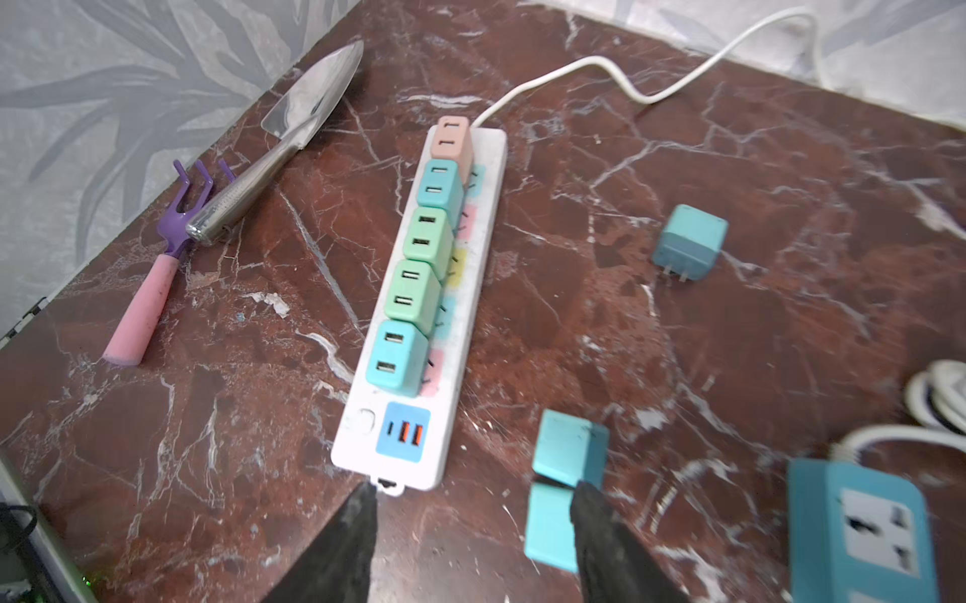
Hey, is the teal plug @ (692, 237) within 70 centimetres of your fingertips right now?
yes

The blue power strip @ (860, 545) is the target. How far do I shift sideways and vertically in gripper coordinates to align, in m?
Move 0.221 metres right and 0.113 metres down.

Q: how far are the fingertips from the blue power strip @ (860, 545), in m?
Something like 0.254 metres.

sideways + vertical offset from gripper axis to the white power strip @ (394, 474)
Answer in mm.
It's 55 millimetres left and 116 millimetres down.

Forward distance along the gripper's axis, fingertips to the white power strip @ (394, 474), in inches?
About 3.9 inches, forward only.

